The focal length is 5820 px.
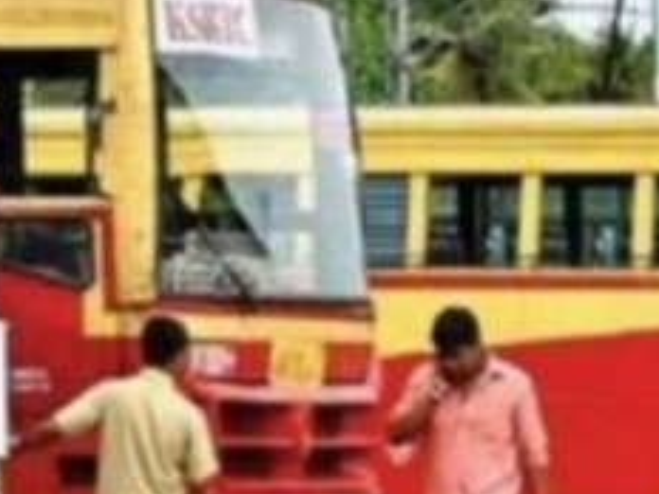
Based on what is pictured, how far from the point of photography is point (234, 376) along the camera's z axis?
990 inches

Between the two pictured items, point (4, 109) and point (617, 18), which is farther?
point (617, 18)

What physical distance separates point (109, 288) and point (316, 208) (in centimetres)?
147

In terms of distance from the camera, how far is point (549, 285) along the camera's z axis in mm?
37760

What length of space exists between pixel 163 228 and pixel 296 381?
101 centimetres

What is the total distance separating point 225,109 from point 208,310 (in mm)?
927

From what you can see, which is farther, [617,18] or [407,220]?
[617,18]

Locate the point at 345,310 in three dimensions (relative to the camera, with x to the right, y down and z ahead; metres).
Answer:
(0.07, 0.28, 25.77)

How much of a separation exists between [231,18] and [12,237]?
158 cm

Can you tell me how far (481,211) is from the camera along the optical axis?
38.0 meters

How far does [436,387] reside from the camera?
77.3 ft

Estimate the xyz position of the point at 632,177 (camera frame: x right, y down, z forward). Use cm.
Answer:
(194, -45, 3745)

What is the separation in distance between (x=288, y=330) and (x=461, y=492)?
2.26 meters

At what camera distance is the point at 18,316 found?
80.4ft

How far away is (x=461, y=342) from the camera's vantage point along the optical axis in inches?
924

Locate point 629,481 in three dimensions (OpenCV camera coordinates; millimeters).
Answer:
(1932, 1511, 37564)

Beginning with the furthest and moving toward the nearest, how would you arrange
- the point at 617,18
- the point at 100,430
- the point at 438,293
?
the point at 617,18 > the point at 438,293 > the point at 100,430

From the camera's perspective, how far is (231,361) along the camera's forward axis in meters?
25.1

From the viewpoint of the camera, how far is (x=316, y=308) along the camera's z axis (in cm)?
2559

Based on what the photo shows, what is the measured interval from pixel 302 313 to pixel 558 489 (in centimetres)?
1221

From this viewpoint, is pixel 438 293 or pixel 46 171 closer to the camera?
pixel 46 171

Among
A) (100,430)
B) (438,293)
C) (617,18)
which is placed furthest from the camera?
(617,18)

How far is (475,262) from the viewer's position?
38.0m
